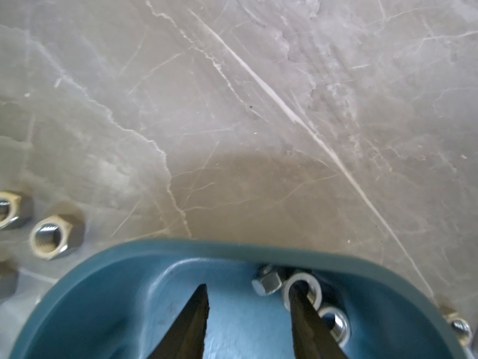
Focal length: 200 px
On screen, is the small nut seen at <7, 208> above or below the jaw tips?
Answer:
The small nut seen at <7, 208> appears above the jaw tips in the frame.
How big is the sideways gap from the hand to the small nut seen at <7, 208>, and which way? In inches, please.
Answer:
Roughly 6.3 in to the left.
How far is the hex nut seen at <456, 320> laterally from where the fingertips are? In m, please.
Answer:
Something like 0.133 m to the right.
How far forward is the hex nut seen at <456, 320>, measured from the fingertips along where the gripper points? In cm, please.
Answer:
Approximately 1.6 cm.
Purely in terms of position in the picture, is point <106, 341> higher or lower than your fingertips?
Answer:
In the picture, point <106, 341> appears lower than the fingertips.
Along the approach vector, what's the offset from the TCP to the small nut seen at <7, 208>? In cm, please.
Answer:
4.8 cm forward.
